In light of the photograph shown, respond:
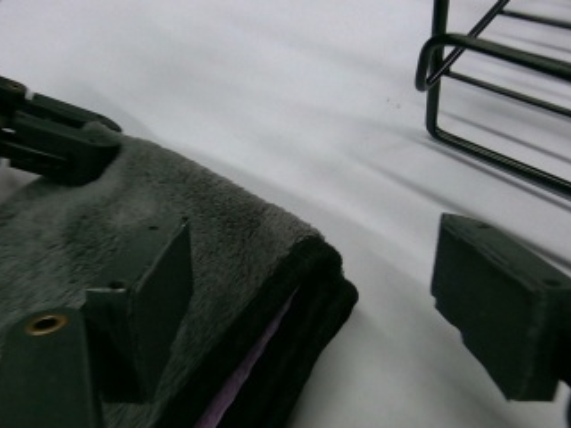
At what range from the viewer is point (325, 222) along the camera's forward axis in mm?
152

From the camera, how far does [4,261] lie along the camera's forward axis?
143mm

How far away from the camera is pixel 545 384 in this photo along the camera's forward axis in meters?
0.069

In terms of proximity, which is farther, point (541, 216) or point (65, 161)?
point (65, 161)

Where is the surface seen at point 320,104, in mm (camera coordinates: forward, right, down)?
(187, 17, -53)

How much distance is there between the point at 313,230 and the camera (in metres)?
0.111

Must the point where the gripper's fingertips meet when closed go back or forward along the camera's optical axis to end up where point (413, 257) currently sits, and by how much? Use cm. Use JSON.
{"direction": "forward", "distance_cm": 2.4}

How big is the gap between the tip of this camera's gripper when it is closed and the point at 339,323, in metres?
0.034

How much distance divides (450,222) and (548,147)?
8.7 cm

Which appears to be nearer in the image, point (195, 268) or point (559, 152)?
point (195, 268)

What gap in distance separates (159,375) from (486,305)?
0.065 meters

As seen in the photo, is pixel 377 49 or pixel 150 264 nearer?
pixel 150 264

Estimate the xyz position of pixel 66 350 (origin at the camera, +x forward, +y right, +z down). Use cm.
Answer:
(5.6, -3.2, 2.0)

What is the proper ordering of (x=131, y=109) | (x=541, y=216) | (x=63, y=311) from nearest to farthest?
(x=63, y=311), (x=541, y=216), (x=131, y=109)

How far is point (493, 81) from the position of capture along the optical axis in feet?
0.558

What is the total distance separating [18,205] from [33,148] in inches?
1.03

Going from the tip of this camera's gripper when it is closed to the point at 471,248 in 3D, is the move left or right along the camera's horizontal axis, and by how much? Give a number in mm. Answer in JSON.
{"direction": "right", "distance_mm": 32}

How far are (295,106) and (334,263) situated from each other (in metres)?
0.103

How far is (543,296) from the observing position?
0.209 feet

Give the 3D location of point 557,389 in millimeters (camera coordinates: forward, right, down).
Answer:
(69, 48, 31)

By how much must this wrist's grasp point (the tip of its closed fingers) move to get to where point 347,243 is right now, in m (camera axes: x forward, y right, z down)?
(0.033, 0.016, 0.005)

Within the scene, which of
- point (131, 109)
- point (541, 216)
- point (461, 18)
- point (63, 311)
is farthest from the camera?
point (131, 109)

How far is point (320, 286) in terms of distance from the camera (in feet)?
0.379

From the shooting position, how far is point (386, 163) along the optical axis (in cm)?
16.0

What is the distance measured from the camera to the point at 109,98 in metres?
0.229

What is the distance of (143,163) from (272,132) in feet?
0.199

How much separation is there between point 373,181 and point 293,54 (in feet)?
0.318
